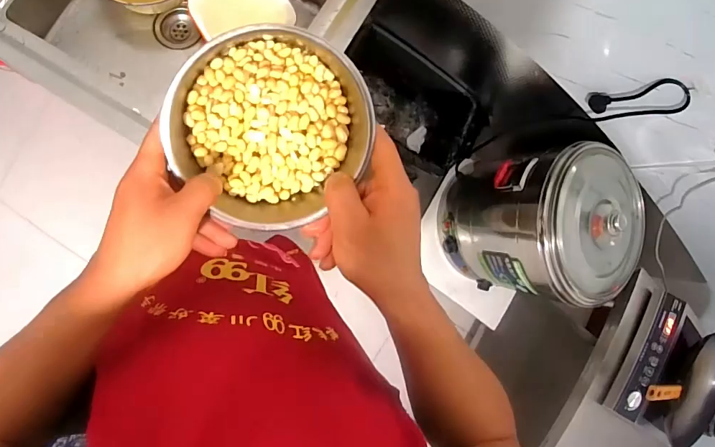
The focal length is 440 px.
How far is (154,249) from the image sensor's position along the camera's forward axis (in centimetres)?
27.6

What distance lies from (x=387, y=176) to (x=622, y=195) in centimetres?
91.8

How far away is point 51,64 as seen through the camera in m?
0.576

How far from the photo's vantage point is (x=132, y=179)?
0.929 ft

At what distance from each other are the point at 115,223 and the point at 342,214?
0.539ft

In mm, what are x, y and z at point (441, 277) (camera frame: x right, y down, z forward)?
(260, 164, 1336)

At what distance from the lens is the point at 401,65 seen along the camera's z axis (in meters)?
1.163

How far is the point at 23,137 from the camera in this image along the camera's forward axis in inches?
44.16

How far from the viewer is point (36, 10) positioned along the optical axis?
24.18 inches

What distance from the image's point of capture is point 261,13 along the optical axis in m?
0.810

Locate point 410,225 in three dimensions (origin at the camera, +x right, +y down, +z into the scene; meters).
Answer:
(0.039, 0.001, 0.323)

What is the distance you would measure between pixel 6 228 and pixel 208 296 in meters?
1.337

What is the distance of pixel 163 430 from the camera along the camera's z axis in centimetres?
21.3

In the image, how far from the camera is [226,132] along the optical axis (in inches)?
13.29

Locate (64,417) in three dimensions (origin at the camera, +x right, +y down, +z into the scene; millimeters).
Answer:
(-215, 154, 259)

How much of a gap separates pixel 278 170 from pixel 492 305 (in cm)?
123.4
